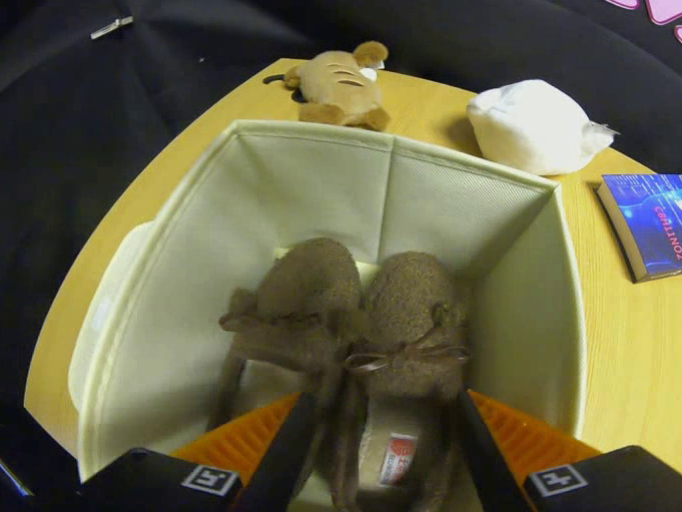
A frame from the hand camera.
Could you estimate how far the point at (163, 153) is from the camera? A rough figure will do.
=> 42 cm
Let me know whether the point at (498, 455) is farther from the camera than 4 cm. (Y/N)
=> Y
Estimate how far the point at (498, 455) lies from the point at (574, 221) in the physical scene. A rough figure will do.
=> 38 cm
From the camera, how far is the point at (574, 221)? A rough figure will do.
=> 34 cm
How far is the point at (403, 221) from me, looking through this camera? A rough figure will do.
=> 21 cm
